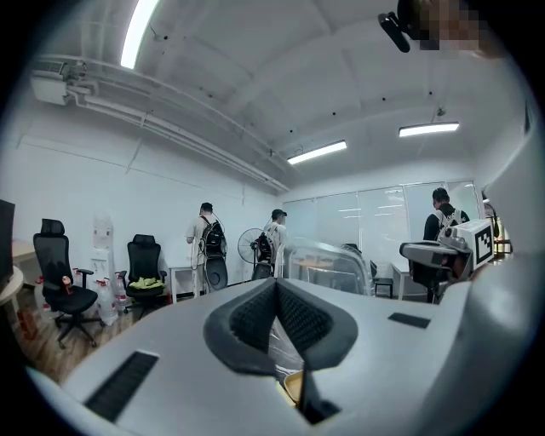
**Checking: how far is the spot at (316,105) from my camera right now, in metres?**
approx. 1.939 m

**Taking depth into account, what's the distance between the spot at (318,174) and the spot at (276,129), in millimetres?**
approx. 1623 mm

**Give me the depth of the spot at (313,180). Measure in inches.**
approx. 134.8 in

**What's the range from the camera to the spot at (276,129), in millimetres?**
approx. 2649 mm

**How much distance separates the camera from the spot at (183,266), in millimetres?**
approx. 1529 mm

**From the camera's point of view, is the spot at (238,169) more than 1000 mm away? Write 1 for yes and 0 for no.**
1

